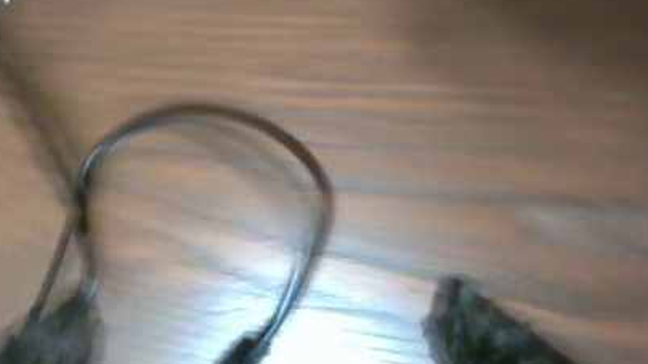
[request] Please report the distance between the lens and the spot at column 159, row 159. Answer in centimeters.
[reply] 22.4 cm
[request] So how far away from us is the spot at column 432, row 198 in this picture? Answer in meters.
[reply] 0.197 m
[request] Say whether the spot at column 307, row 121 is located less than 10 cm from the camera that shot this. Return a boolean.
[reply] False
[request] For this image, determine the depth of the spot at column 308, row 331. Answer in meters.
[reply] 0.215 m
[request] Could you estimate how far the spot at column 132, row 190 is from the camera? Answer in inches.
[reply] 9.0 in
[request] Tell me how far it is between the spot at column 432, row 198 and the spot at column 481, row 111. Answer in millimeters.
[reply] 35 mm
